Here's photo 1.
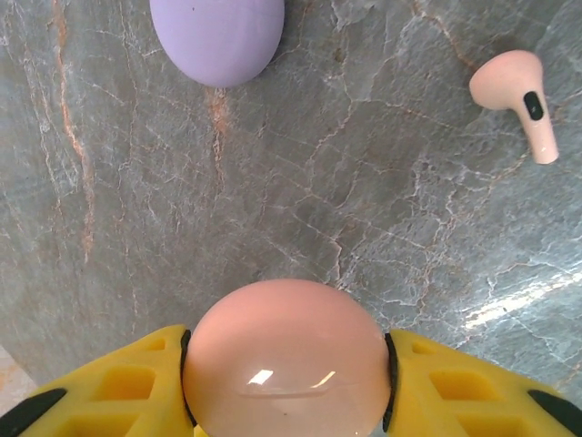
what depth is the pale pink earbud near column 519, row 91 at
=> 8.8 cm
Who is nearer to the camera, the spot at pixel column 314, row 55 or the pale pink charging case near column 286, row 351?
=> The pale pink charging case near column 286, row 351
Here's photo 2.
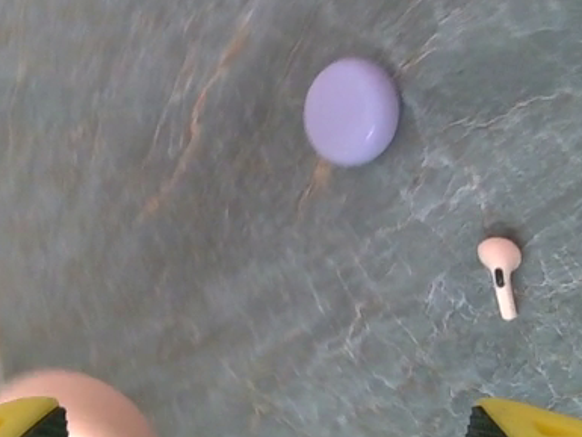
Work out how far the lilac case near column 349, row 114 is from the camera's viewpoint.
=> 26.7 cm
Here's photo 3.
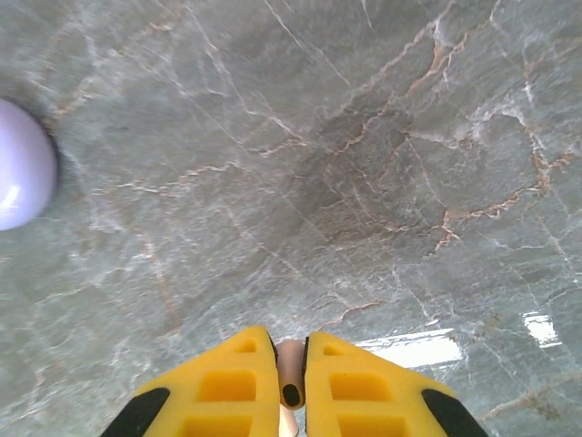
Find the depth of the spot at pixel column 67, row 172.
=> 13.7 cm
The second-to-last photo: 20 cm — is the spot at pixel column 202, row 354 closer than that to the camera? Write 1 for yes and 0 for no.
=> 0
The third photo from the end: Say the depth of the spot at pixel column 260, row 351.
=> 7.1 cm
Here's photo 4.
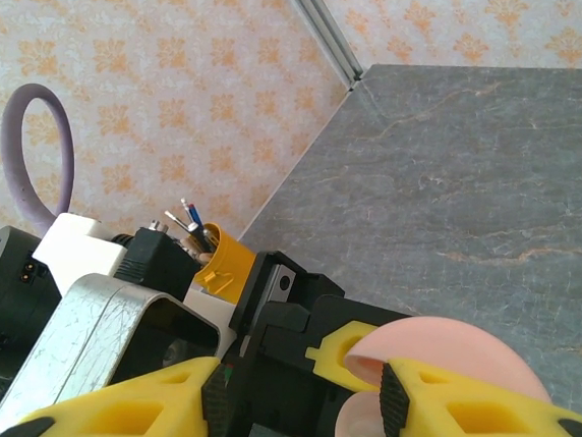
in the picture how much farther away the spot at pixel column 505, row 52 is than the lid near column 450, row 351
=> 49.1 cm
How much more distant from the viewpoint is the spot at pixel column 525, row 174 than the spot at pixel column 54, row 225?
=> 36.4 cm
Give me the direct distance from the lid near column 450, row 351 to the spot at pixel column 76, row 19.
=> 66.8 cm
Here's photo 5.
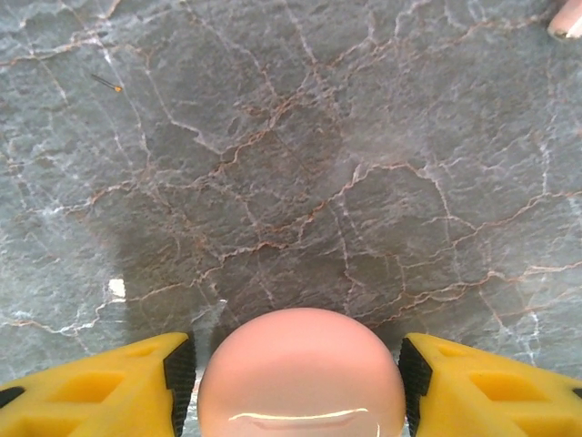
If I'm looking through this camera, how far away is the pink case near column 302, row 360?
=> 7.3 cm
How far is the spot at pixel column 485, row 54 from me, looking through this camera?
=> 7.2 cm
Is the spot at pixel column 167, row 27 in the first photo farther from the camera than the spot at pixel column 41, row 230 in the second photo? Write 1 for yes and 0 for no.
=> 0
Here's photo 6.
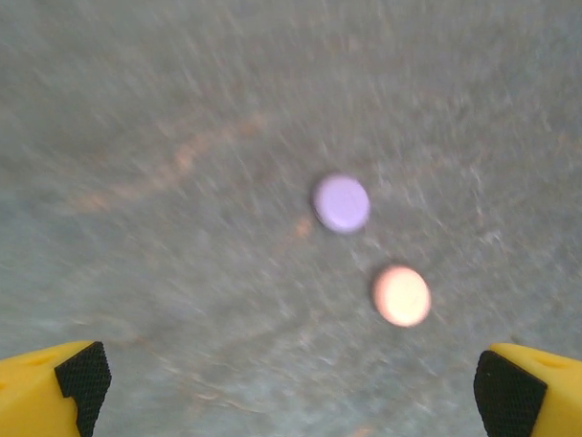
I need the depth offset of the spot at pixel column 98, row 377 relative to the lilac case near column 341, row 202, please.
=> -22.4 cm
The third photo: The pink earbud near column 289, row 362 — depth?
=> 8.6 cm
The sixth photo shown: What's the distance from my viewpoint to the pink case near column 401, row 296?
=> 31.4 cm
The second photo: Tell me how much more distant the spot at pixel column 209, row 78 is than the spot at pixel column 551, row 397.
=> 13.4 cm
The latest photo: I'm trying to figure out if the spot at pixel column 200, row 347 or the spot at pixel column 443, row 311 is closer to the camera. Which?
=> The spot at pixel column 200, row 347
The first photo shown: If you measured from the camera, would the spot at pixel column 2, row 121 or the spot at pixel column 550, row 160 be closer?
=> The spot at pixel column 550, row 160
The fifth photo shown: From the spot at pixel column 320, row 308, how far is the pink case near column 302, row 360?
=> 1.4 cm
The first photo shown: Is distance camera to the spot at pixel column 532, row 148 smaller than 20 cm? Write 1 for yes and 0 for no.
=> 1
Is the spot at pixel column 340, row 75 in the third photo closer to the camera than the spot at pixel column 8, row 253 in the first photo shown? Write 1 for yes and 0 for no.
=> 1
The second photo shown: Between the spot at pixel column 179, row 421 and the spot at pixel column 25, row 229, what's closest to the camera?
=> The spot at pixel column 179, row 421
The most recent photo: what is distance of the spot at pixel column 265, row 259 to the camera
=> 30.4 cm
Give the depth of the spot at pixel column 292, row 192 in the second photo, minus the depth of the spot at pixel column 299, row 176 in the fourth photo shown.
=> -42.6 cm
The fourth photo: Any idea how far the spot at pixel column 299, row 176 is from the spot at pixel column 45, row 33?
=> 44.0 cm
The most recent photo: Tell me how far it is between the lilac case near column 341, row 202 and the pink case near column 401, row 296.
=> 9.3 cm
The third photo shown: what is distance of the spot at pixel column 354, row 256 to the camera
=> 12.3 cm
